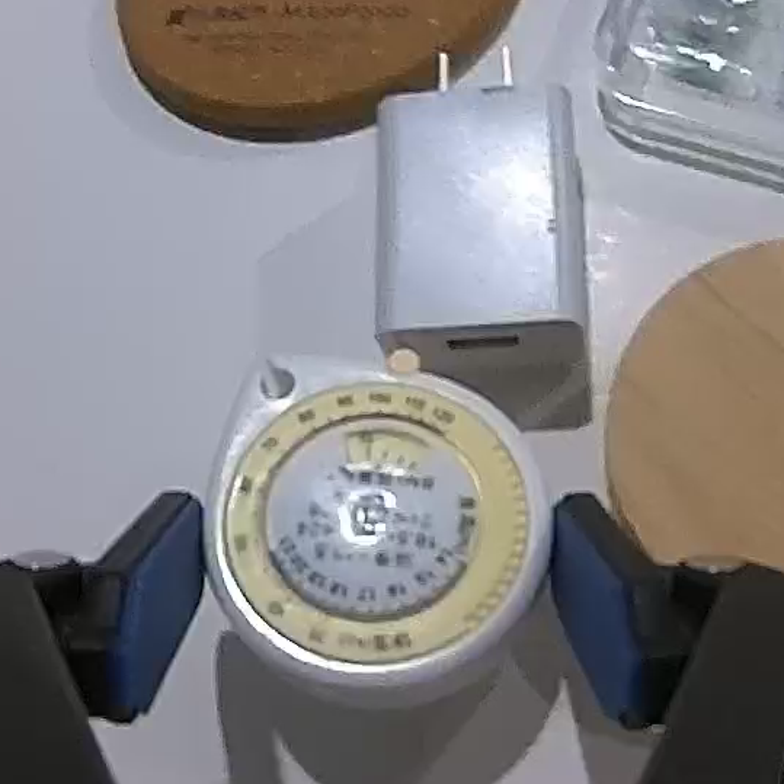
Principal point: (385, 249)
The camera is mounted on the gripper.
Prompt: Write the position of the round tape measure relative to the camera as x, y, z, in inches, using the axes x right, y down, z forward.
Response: (-0.1, 1.4, 5.0)

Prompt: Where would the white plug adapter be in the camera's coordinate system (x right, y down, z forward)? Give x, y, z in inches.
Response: (0.6, -0.1, 7.2)

